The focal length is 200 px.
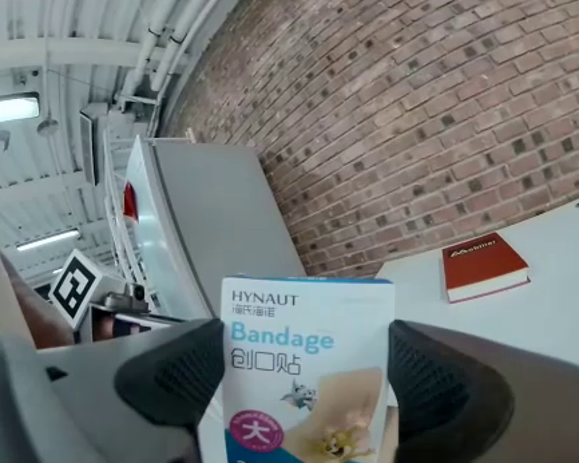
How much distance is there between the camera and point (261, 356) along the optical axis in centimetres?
8.3

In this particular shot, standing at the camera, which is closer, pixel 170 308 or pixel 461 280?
pixel 461 280

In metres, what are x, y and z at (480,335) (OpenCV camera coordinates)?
(0.274, 0.155, 0.205)

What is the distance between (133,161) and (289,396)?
935 mm

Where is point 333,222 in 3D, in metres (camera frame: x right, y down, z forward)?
(0.198, -0.039, 0.898)

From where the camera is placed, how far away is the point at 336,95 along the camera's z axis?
0.751 m

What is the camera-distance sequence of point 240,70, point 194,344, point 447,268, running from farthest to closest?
point 240,70 → point 447,268 → point 194,344

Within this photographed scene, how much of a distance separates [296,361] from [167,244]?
2.111ft

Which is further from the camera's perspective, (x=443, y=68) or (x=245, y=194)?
(x=245, y=194)

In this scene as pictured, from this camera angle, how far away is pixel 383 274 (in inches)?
25.98

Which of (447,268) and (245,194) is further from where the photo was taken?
(245,194)

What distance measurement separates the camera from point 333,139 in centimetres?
81.0

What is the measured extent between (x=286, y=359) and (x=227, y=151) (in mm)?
967

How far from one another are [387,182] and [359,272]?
1.336ft

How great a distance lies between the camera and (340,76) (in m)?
0.718

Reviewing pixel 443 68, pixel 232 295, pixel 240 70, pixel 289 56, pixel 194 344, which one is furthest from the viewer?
pixel 240 70

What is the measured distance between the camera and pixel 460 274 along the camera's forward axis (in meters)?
0.330

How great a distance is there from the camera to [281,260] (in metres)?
0.930

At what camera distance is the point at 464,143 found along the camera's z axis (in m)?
0.498

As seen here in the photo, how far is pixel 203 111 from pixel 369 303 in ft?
5.943

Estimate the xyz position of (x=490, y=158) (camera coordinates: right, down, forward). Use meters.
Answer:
(0.642, -0.234, 0.455)

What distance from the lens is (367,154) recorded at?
733 millimetres

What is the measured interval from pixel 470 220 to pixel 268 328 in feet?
2.534
